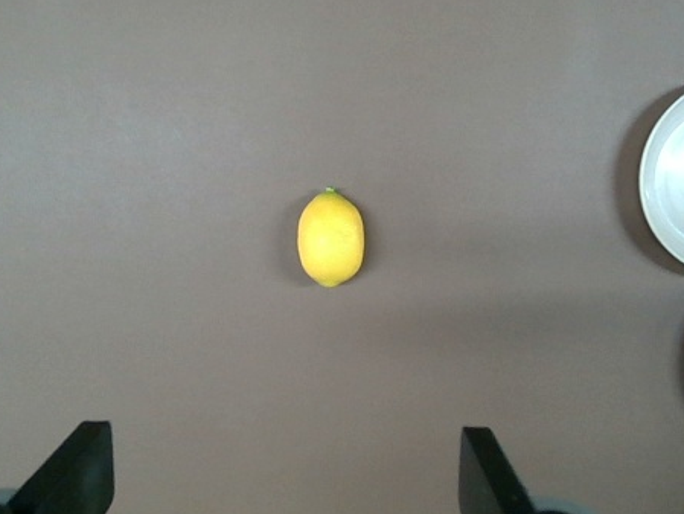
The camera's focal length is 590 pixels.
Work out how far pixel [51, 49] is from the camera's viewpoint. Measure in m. 0.558 m
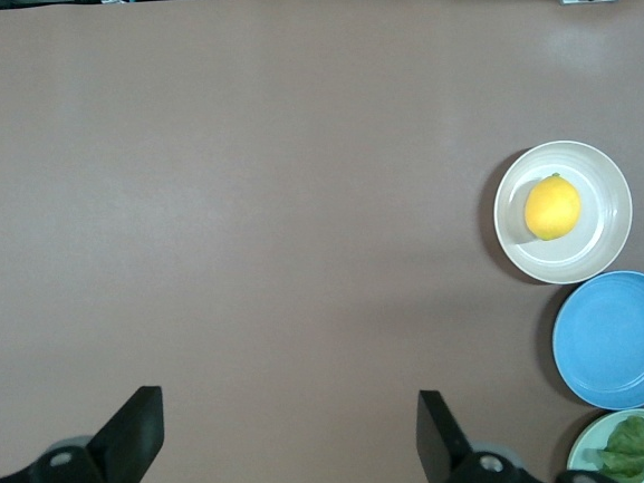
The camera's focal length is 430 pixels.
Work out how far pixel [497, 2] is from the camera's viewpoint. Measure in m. 0.609 m
